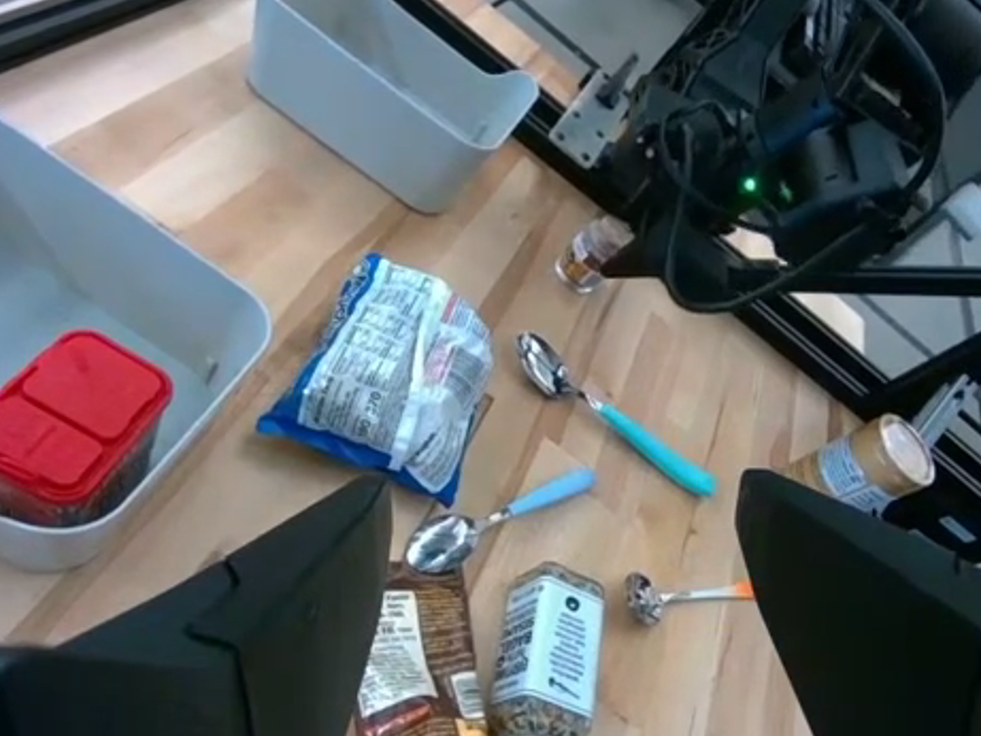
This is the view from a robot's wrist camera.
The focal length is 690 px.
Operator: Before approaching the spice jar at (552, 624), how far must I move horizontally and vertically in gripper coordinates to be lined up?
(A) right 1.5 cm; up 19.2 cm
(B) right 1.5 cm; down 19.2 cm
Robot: B
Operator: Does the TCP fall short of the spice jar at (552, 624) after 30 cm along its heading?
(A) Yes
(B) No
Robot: B
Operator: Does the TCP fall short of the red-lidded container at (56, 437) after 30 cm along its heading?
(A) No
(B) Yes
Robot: A
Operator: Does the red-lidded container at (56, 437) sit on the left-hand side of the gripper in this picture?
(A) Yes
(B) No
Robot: A
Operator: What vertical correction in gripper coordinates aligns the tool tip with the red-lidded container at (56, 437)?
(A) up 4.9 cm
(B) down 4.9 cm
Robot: B
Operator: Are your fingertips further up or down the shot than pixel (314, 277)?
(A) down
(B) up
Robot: A
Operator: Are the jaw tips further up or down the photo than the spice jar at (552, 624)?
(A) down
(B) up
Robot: B
